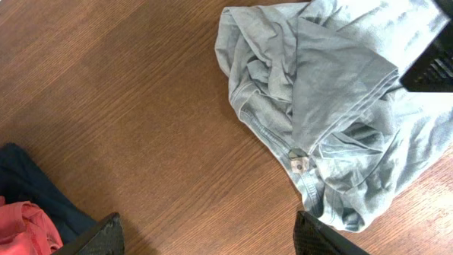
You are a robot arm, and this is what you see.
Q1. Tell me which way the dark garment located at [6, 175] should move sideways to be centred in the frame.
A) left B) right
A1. B) right

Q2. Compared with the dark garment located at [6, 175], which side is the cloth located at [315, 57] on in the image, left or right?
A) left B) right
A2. B) right

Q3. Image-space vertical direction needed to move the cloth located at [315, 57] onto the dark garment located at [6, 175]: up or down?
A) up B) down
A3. B) down

